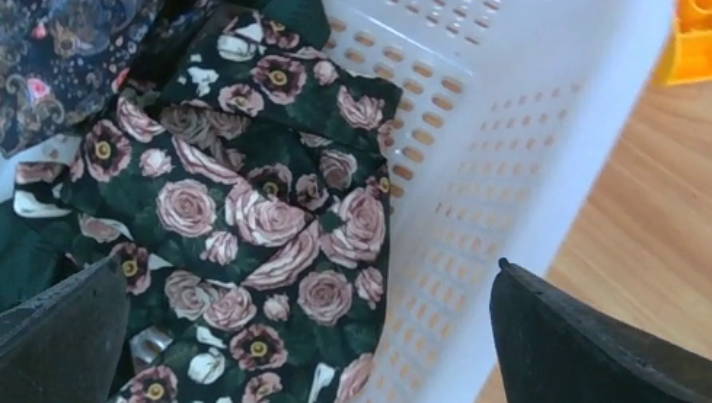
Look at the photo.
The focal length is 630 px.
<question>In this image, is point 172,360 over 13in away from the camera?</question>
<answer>No</answer>
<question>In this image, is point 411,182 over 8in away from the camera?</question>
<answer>Yes</answer>
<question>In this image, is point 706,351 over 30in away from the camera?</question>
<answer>No</answer>
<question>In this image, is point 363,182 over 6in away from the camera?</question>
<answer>Yes</answer>
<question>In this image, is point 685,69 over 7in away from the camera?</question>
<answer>Yes</answer>
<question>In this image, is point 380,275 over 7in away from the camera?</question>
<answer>Yes</answer>
